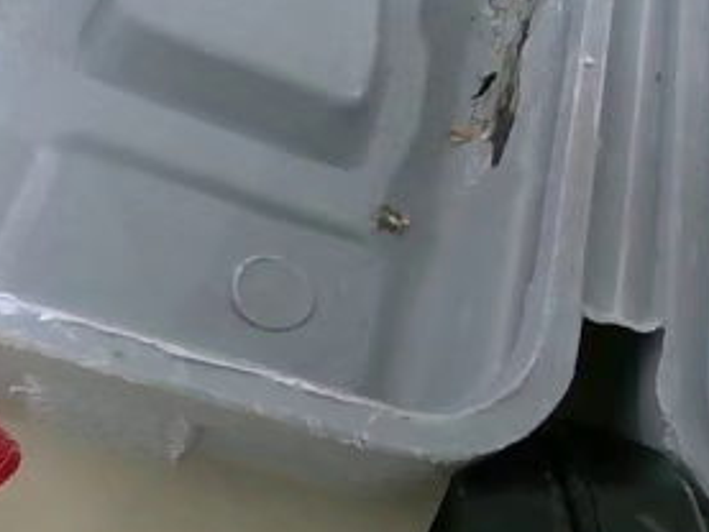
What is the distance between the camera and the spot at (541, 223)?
3.4 in.
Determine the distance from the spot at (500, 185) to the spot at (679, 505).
1.4 in.
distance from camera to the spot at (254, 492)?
3.8 in.
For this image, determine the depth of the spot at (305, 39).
4.4 in.
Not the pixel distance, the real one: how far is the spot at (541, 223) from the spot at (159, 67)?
1.7 in.
